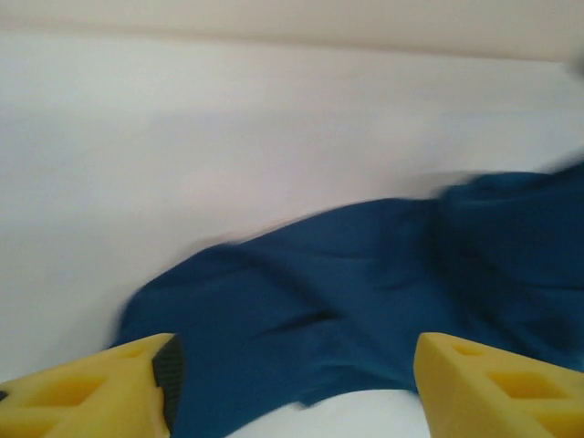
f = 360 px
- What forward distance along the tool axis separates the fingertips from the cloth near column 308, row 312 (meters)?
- 0.138 meters
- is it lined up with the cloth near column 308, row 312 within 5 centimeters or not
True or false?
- False
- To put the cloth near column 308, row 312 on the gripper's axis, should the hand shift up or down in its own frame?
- Down
